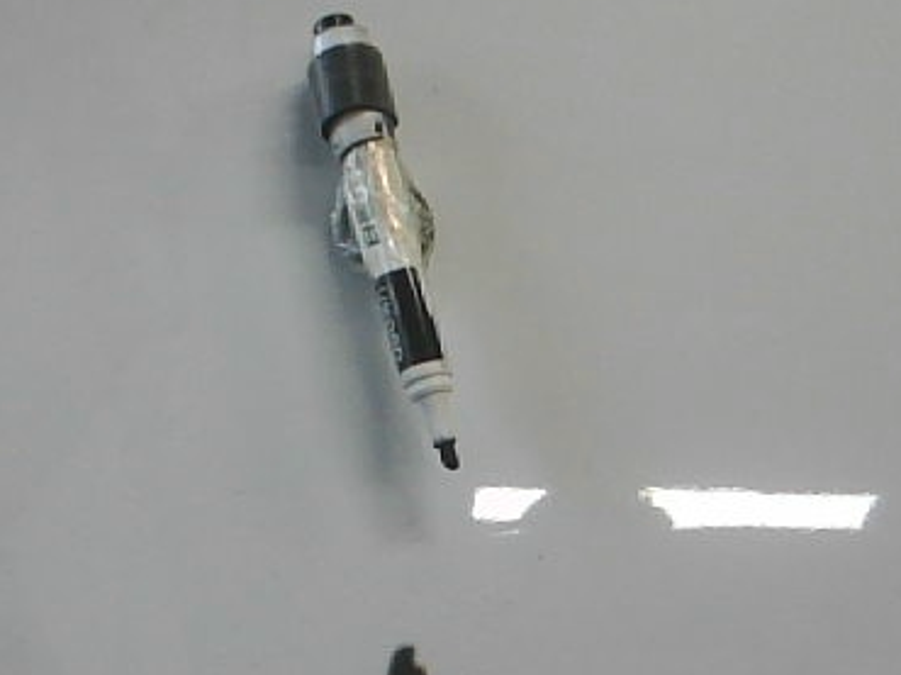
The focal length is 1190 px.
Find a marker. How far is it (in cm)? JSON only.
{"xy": [385, 230], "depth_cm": 34.8}
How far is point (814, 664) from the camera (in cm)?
36.1
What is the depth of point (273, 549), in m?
0.36
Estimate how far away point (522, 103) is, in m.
0.37
